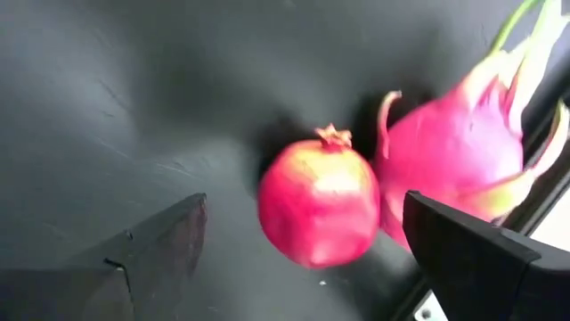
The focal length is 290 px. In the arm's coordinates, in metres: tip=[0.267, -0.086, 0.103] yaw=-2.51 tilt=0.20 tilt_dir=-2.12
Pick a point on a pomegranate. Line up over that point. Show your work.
Pomegranate: pixel (318, 218)
Going straight down, the gripper lands at: (269, 140)
Offset right in the image ≈ 0.019 m
Offset up in the image ≈ -0.033 m
Image right, in the arm's axes = (cos(yaw), sin(yaw)) = (cos(-2.51), sin(-2.51)) = (-0.807, -0.590)
Image up, in the arm's axes = (-sin(yaw), cos(yaw)) = (0.590, -0.807)
Move = offset right × image right + offset up × image up = 0.019 × (-0.807, -0.590) + (-0.033) × (0.590, -0.807) = (-0.035, 0.015) m
Target = tip + move = (0.267, -0.086) + (-0.035, 0.015) = (0.232, -0.071) m
Length of the move = √((-0.035)² + 0.015²) = 0.038 m
Lined up before moving (within 0.02 m)? 0.038 ≥ 0.02, so no
